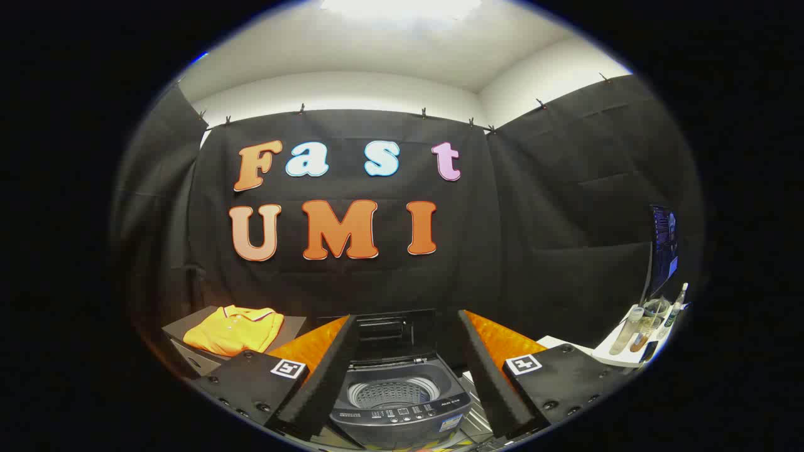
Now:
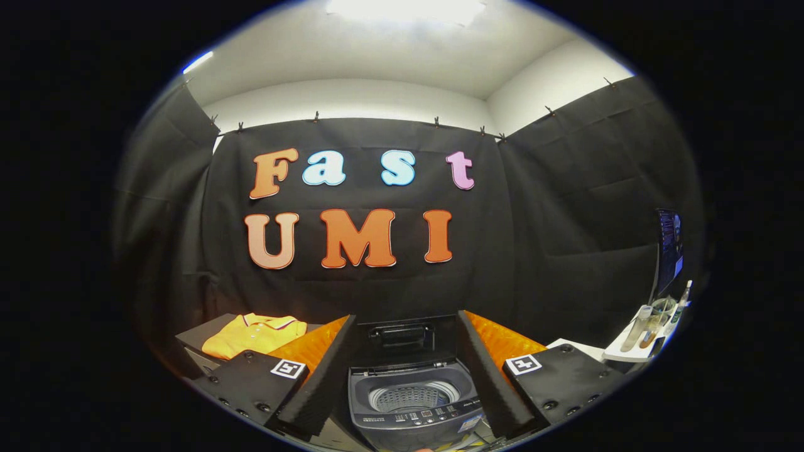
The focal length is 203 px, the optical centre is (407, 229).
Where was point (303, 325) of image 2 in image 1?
[279, 317]
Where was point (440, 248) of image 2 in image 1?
[424, 240]
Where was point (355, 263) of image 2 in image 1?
[337, 255]
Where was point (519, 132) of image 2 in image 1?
[508, 124]
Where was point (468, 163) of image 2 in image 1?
[455, 154]
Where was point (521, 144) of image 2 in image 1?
[511, 136]
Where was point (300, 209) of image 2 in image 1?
[283, 201]
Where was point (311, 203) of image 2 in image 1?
[293, 194]
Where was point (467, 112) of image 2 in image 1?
[457, 104]
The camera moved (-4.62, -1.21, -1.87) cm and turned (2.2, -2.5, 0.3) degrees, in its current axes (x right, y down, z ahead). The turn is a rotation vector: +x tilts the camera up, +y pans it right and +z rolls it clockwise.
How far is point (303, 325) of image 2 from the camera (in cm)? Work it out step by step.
Match in image 1: (279, 317)
Lens distortion: too large to triangulate
Estimated depth ≈ 50.6 cm
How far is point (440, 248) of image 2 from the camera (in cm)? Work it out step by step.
Match in image 1: (424, 240)
Lens distortion: small
Corrected for the turn = (424, 240) rotated by (-2.2, 2.5, -0.3) degrees = (433, 248)
Parallax in x = 433 − 440 = -7 px, too small to triangulate
Estimated depth ≈ 109.5 cm
